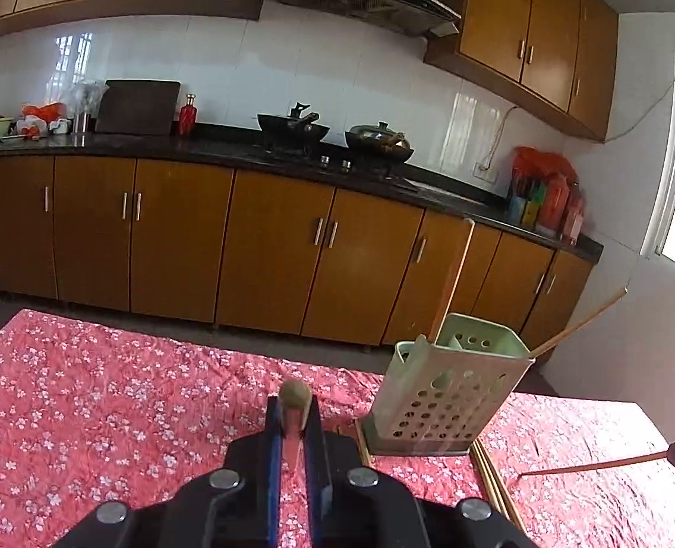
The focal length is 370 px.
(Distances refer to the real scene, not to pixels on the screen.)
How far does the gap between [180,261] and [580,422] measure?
1.384 m

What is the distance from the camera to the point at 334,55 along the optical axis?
1.642 metres

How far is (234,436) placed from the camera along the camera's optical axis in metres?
0.310

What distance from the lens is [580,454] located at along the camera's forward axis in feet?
1.343

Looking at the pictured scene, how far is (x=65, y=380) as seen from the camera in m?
0.292

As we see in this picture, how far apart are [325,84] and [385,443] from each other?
1772mm

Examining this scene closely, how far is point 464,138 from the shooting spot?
1917 millimetres

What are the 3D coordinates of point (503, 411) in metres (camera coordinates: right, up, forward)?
(0.249, -0.191, 0.468)

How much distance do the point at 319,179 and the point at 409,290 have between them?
62.5 cm

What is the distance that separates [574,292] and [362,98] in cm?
155.4

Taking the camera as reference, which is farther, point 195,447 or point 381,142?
point 381,142

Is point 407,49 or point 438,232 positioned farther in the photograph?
point 407,49

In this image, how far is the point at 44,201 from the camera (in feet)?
3.666

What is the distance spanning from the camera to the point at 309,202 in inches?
53.48

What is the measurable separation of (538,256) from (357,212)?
959mm

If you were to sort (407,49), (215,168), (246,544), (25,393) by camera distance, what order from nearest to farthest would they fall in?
(246,544), (25,393), (215,168), (407,49)

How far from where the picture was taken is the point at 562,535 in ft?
0.883

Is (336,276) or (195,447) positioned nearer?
(195,447)

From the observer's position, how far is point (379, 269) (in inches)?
59.90

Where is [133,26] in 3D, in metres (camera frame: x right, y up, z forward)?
(-0.989, 1.354, 1.365)

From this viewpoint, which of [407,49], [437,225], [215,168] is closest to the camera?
[215,168]

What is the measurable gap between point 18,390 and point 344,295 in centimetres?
134.1

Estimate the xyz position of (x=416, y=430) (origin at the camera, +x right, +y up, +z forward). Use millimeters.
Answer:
(83, -153, 335)
